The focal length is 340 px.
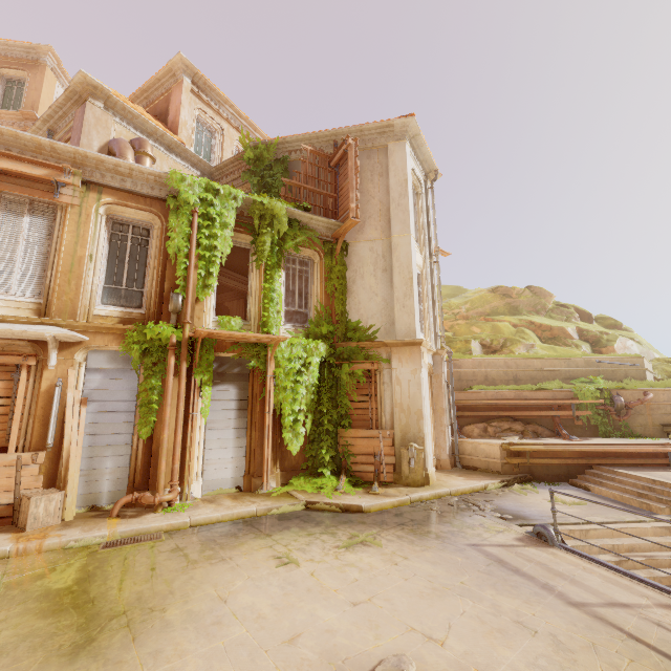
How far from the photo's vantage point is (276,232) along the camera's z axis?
11203 millimetres

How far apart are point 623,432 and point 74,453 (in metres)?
18.7

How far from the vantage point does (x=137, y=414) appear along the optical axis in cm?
883

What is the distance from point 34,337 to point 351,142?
11.0 metres

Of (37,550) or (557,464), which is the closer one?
(37,550)

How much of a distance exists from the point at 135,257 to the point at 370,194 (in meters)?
8.38

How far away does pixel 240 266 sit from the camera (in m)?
14.8

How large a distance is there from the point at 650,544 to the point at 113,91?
19.9m

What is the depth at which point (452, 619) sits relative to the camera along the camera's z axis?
4.27 m

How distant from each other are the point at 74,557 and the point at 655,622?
8.86 metres

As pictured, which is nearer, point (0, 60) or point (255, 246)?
point (255, 246)

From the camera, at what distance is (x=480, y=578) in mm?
5242

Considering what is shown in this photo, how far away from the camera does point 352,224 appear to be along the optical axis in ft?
37.9

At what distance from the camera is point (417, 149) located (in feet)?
45.1

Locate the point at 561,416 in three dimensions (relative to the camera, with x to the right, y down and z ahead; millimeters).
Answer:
(9528, 3427, 14148)

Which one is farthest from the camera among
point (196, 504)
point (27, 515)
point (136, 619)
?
point (196, 504)

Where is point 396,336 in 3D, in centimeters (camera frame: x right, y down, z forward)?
(209, 2, 1144)

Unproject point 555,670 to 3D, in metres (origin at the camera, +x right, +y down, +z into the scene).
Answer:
(2.26, 3.44, 3.45)

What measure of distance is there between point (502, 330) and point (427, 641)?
2316cm

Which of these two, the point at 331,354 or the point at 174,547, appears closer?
the point at 174,547

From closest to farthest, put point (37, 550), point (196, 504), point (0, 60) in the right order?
point (37, 550)
point (196, 504)
point (0, 60)

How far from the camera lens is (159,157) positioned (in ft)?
43.6

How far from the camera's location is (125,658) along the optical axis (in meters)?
3.64
